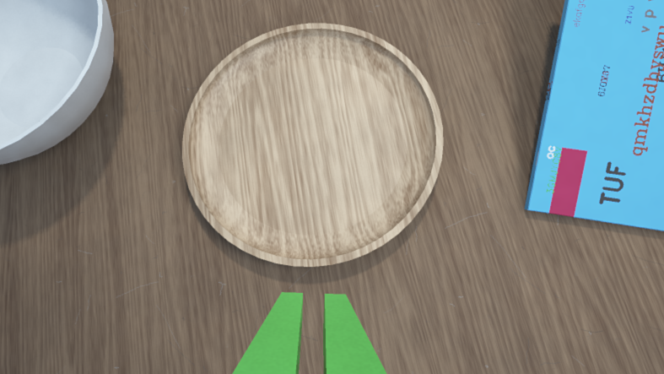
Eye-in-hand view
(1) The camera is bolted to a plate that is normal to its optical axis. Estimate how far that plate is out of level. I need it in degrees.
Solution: 17
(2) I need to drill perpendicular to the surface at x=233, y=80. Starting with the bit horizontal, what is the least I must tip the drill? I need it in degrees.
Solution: 69
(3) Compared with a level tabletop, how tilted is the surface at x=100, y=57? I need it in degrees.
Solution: 80
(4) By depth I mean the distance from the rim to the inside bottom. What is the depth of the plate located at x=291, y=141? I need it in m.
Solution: 0.012
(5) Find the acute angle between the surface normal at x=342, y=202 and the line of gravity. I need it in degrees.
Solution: 0
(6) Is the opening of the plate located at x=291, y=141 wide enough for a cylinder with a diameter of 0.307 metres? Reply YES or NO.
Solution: NO
